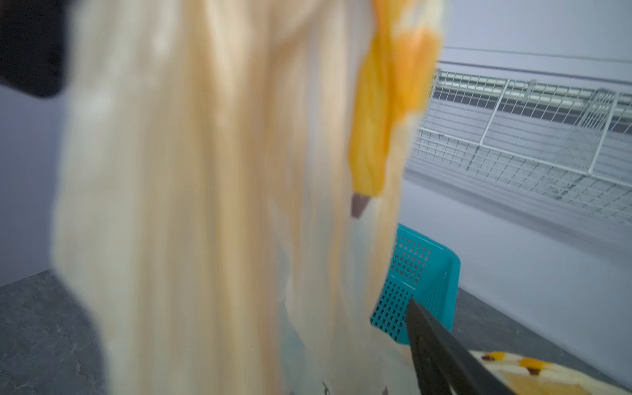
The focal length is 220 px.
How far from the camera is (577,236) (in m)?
0.39

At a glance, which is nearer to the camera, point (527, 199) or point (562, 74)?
point (562, 74)

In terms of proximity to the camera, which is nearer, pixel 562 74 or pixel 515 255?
pixel 562 74

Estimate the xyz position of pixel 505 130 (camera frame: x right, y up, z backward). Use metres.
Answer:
(0.343, 0.102, -0.408)

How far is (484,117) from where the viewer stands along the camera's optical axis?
422 millimetres

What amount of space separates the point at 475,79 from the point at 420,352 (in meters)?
0.47

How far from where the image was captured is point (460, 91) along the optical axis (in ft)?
1.39

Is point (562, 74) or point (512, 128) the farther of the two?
point (512, 128)

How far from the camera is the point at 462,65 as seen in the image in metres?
0.41

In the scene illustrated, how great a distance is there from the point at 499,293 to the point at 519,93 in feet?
1.25

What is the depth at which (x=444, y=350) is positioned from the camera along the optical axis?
0.219 ft

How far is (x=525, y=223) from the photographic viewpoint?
0.43m

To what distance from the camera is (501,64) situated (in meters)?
0.38

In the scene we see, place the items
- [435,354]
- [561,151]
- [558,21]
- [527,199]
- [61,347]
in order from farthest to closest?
1. [527,199]
2. [561,151]
3. [558,21]
4. [61,347]
5. [435,354]

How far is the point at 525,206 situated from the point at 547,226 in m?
0.05

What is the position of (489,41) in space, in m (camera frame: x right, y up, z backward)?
(0.295, 0.242, -0.386)

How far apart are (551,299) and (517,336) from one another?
0.10 m

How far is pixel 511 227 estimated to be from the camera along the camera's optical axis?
444 millimetres

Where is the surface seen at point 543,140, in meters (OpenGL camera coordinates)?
(0.386, 0.080, -0.381)

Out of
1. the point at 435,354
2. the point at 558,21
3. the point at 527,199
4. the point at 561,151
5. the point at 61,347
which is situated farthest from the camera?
the point at 527,199

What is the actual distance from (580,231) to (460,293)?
0.23 metres

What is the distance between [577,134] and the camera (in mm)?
355

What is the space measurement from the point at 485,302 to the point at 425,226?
0.19 metres
